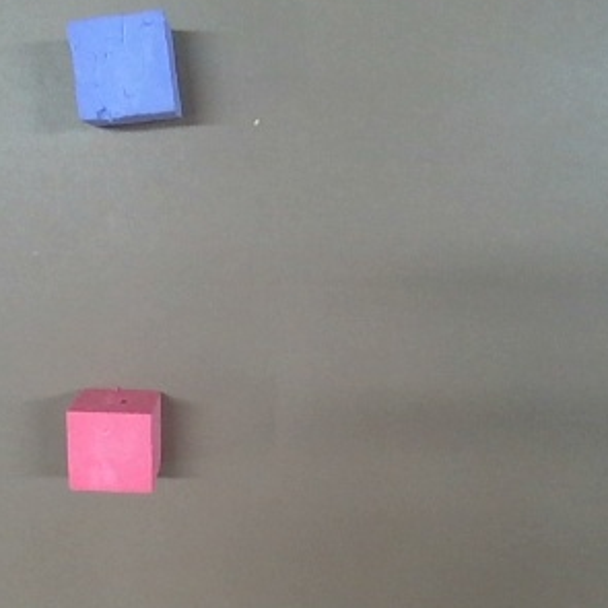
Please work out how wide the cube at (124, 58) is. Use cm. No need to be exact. 6 cm wide.
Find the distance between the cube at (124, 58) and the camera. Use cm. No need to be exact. I'd say 49 cm.
